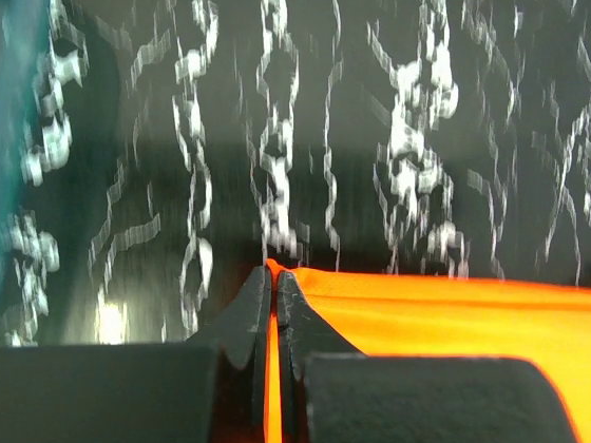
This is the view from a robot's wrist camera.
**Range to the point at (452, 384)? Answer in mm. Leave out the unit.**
33

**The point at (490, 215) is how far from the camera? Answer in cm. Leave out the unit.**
32.8

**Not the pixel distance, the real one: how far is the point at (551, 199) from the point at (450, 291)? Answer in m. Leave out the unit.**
0.131

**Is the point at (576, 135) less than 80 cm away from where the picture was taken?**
Yes

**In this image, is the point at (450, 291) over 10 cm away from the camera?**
Yes

